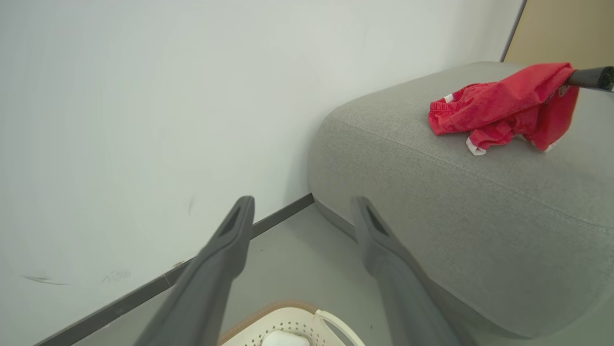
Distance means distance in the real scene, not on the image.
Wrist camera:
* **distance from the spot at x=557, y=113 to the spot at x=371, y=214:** 39.1 centimetres
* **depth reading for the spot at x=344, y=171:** 52.6 centimetres
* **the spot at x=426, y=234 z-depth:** 42.6 centimetres
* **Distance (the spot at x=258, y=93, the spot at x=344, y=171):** 23.8 centimetres
